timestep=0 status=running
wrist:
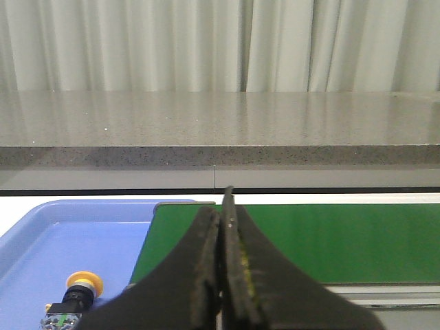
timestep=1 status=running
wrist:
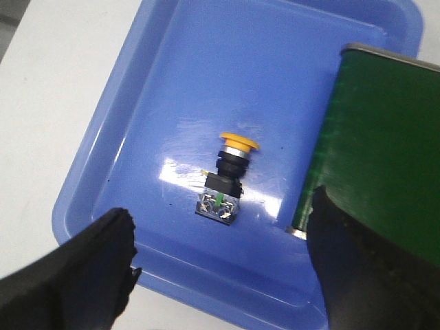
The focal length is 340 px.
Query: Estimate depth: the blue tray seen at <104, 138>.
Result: 31.7 cm
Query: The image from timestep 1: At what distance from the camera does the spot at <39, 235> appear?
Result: 32.3 cm
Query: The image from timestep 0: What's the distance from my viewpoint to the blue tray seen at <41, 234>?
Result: 48.6 cm
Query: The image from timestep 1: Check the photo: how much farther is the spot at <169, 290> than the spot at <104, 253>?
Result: 19.3 cm
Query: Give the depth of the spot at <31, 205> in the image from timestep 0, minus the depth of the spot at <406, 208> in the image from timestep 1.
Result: 33.2 cm
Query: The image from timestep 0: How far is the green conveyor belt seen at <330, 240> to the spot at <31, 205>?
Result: 48.8 cm
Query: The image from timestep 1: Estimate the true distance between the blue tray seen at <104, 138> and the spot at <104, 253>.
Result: 24.4 cm
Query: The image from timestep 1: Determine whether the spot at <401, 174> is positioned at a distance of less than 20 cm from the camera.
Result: nope
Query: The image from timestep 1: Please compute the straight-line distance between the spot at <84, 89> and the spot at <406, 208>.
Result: 31.1 cm
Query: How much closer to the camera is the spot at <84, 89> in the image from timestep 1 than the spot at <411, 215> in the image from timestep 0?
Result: 6.4 cm
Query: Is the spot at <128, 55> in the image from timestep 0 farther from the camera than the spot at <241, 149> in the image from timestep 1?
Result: yep
